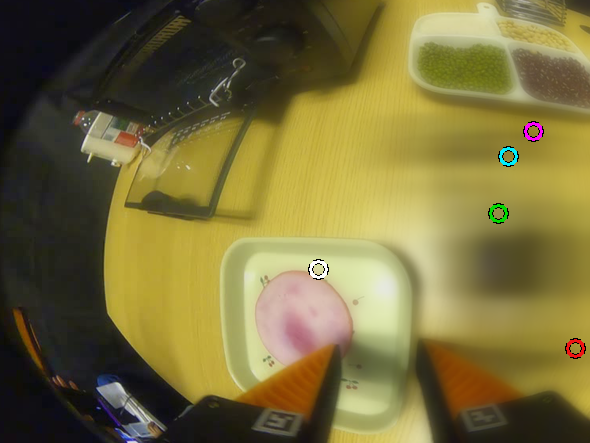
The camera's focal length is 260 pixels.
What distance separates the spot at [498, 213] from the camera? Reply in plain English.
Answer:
The camera is separated from the spot at [498, 213] by 0.118m.
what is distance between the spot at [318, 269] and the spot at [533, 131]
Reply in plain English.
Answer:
The 3D distance between the spot at [318, 269] and the spot at [533, 131] comes to 0.199m.
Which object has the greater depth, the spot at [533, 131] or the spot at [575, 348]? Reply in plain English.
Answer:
Of the two, the spot at [533, 131] and the spot at [575, 348], the farther is the spot at [533, 131].
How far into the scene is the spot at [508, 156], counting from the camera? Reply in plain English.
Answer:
The camera is separated from the spot at [508, 156] by 0.118m.
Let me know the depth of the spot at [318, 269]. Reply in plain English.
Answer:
From the viewpoint of this photo, the spot at [318, 269] is 0.178m away.
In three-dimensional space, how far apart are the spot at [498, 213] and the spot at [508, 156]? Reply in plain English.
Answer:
The segment joining the spot at [498, 213] and the spot at [508, 156] has a length of 0.048m.
